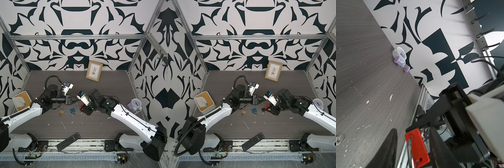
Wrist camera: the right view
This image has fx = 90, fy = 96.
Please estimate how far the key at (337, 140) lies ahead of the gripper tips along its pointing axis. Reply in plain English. Close to 3.0 inches.
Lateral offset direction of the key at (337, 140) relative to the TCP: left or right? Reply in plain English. I'm going with left.
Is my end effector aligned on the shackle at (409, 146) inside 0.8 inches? no
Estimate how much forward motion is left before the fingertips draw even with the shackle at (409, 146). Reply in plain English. 0.5 inches in the pointing direction.
